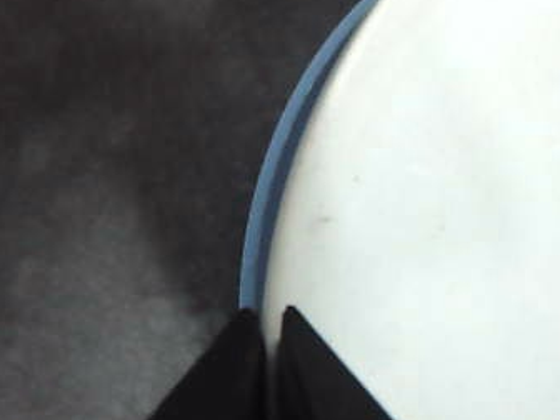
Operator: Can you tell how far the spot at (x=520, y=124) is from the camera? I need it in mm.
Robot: 152 millimetres
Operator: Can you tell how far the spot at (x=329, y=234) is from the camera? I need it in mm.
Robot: 137 millimetres
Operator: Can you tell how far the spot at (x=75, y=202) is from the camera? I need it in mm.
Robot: 180 millimetres
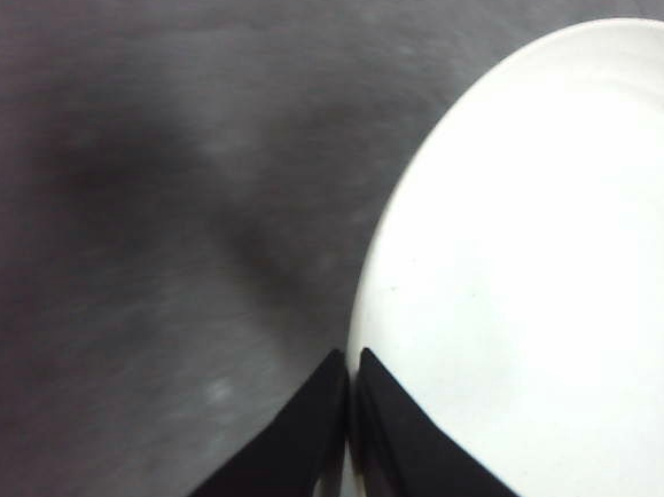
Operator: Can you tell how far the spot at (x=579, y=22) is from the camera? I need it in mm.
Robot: 438 millimetres
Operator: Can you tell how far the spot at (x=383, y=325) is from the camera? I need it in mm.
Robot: 132 millimetres
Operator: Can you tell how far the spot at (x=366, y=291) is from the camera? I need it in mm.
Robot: 132 millimetres
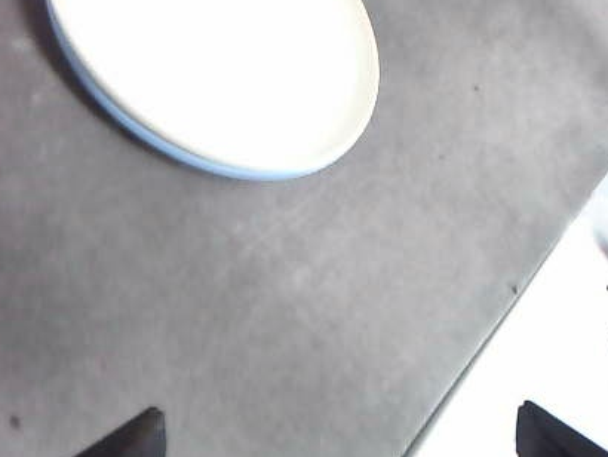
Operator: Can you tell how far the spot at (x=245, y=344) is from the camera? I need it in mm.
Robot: 358 millimetres
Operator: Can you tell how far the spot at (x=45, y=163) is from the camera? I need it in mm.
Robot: 345 millimetres
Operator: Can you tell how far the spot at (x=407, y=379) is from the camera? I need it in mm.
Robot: 395 millimetres
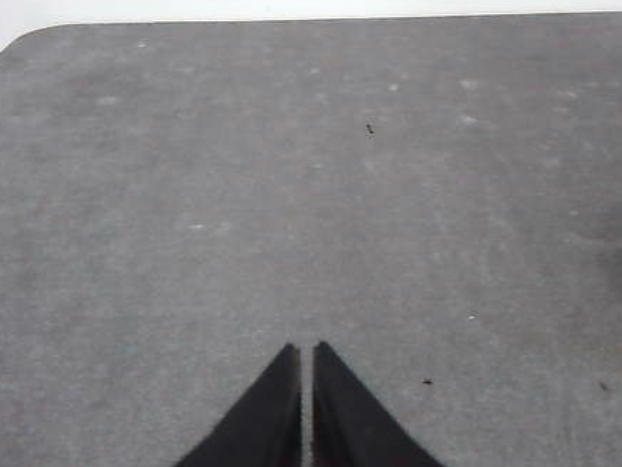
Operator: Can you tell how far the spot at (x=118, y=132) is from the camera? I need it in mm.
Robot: 469 millimetres
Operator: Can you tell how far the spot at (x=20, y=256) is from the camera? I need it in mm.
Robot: 346 millimetres
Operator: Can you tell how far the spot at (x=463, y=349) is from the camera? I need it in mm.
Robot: 289 millimetres
